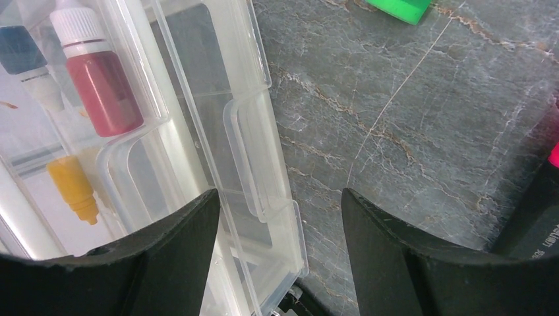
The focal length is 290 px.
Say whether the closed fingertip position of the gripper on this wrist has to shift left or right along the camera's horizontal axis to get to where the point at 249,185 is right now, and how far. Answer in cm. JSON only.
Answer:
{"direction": "left", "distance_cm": 2.1}

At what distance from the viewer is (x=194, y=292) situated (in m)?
0.10

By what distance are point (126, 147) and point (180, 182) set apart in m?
0.03

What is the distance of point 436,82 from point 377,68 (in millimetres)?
28

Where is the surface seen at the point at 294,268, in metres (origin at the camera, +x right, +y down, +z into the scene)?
(0.009, 0.091, 0.235)

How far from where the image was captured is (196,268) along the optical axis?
107 mm

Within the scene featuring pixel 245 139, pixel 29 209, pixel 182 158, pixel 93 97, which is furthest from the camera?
pixel 245 139

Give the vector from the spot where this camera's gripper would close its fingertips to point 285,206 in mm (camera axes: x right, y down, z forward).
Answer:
(3, 17, 65)

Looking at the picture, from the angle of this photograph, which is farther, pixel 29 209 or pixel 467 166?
pixel 467 166

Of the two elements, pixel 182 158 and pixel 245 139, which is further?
pixel 245 139

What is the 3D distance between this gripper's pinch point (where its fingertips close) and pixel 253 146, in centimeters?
5.0

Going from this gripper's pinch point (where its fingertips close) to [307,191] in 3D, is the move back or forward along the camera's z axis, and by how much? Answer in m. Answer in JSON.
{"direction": "forward", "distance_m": 0.055}

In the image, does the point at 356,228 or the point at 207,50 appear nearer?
the point at 356,228

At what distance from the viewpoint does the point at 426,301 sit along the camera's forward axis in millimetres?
62

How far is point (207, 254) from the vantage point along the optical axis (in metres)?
0.12

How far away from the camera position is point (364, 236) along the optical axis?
0.348ft

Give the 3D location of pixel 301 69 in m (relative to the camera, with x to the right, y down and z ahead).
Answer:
(0.010, -0.052, 0.165)

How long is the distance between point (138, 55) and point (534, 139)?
0.17 metres

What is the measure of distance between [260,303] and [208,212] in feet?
0.37

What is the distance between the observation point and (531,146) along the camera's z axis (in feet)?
0.39

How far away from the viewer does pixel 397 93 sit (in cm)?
14.0

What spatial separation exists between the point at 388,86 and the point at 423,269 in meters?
0.10

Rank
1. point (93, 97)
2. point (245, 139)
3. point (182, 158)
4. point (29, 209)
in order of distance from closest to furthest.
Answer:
point (29, 209) → point (93, 97) → point (182, 158) → point (245, 139)

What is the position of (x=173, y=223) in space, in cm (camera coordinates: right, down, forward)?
(-3.7, 2.2, 9.6)

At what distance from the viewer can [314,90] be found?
16.5cm

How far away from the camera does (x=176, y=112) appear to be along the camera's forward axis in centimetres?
13.9

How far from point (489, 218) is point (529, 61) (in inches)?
2.94
